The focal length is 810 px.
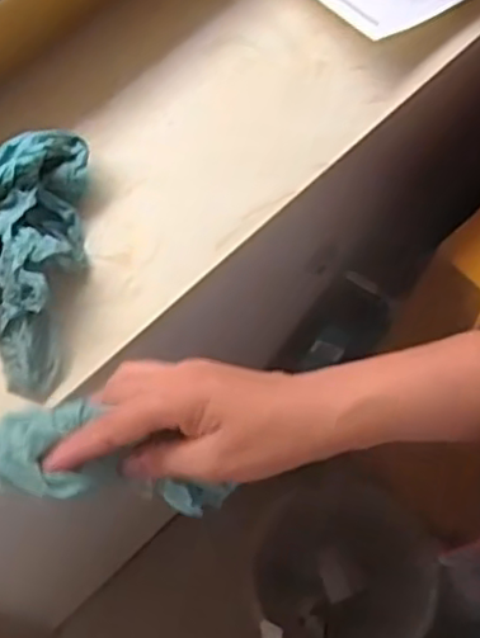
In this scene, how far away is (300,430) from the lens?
16.15 inches

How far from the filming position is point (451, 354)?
42.4 centimetres

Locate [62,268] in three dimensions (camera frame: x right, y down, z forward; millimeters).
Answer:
(-119, -34, 545)

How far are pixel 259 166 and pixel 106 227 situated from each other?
0.125 m

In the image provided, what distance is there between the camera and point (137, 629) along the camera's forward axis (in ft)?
4.389

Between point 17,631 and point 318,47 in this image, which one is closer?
point 318,47

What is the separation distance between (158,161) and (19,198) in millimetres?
116

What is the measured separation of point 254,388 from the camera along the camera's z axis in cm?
42.0

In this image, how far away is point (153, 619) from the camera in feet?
4.412

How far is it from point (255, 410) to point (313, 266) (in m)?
0.581

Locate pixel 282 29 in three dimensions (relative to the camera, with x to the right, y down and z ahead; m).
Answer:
(0.032, -0.225, 0.664)

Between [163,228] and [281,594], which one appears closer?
[163,228]

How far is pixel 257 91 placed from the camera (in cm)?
64.9

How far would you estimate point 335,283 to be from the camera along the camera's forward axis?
1.011 metres

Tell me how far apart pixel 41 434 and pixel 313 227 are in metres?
0.590

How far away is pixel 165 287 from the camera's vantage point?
0.573 meters

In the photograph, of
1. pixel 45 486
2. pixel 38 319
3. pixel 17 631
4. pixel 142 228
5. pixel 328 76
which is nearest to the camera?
pixel 45 486

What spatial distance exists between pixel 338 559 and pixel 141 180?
0.972 meters

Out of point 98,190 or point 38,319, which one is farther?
point 98,190

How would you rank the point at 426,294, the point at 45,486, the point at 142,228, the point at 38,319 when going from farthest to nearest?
the point at 426,294, the point at 142,228, the point at 38,319, the point at 45,486

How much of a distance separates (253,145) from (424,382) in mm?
284

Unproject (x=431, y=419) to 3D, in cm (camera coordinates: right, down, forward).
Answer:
(9.8, 5.2, 42.2)

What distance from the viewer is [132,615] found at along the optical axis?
134.1 centimetres
